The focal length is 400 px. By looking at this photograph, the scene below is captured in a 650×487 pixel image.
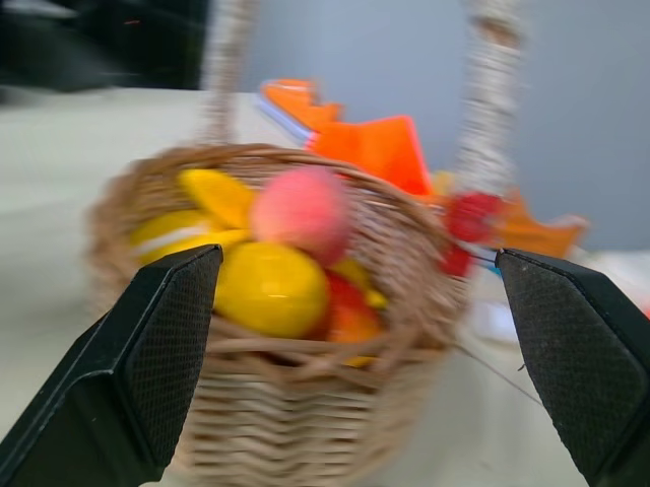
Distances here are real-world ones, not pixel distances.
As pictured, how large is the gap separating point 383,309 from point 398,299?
16mm

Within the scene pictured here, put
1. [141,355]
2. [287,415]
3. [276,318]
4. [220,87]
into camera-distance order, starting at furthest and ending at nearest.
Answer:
[220,87]
[276,318]
[287,415]
[141,355]

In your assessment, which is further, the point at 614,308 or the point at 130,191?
the point at 130,191

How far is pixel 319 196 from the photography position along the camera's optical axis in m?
0.243

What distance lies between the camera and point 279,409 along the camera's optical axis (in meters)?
0.142

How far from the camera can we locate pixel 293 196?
9.40 inches

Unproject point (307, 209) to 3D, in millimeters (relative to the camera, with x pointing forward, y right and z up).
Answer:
(235, -7, 20)

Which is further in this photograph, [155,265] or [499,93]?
[499,93]

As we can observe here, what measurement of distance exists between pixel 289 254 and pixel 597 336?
162mm

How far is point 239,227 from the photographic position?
0.253 m

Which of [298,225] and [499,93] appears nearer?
[499,93]

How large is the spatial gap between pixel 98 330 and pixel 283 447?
117mm

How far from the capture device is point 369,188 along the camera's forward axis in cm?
27.5

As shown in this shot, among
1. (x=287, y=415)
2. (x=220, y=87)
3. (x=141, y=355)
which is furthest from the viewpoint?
(x=220, y=87)

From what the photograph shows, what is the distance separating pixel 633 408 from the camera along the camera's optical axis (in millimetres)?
58

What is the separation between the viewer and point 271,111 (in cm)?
69.6

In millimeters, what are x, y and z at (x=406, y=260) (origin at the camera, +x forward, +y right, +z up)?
(260, 57, -11)

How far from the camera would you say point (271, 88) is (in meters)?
0.695

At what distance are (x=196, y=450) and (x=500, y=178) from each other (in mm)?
165

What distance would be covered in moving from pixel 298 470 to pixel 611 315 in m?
0.143

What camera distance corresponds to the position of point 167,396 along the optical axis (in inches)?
2.68

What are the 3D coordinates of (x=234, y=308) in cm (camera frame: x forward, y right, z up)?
(18.4, -3.9, -3.1)

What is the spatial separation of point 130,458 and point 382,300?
226mm
